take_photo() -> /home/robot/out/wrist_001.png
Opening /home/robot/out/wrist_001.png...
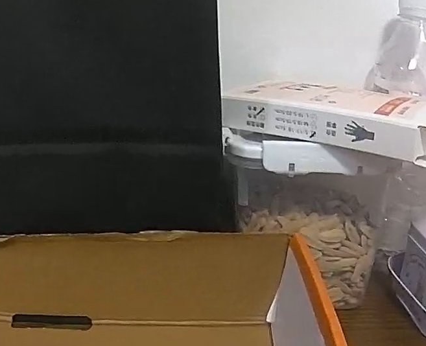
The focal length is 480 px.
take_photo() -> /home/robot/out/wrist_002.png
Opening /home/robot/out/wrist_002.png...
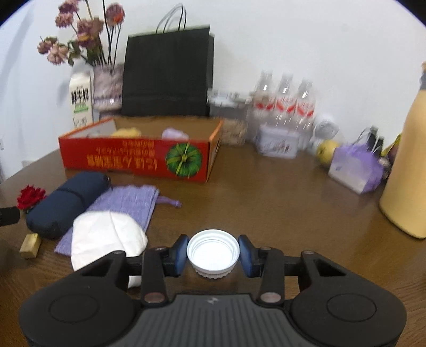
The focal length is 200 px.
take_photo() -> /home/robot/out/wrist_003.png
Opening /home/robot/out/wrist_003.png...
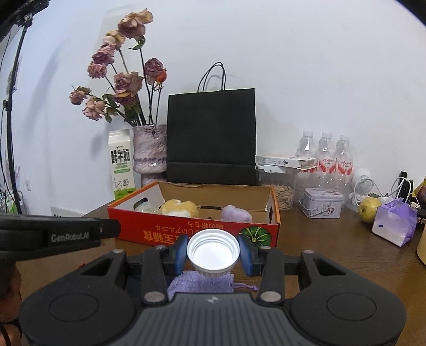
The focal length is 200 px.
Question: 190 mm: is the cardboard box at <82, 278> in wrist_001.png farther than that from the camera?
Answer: yes

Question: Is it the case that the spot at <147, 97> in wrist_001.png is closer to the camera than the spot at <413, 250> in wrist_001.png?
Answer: yes

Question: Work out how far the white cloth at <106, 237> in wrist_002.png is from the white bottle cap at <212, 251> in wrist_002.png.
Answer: 114 mm

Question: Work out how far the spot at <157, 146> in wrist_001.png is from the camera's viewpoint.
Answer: 281 mm

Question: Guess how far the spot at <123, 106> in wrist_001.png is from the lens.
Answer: 275 mm

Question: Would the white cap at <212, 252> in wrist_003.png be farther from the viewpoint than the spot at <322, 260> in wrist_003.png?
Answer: yes

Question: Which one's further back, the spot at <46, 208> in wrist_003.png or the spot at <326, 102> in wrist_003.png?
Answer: the spot at <46, 208> in wrist_003.png

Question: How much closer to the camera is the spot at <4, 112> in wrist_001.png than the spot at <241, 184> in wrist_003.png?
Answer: 249 mm

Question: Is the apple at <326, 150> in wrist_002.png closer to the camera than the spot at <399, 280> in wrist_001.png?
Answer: no

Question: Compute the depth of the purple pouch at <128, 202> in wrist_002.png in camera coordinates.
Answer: 247 mm

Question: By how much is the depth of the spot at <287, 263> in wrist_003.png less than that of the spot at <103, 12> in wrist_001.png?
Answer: 167 mm

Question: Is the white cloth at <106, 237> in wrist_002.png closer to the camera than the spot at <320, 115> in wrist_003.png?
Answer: yes

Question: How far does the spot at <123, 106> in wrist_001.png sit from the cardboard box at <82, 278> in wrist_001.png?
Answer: 116 mm

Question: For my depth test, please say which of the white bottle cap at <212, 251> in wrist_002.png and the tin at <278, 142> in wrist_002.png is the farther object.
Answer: the tin

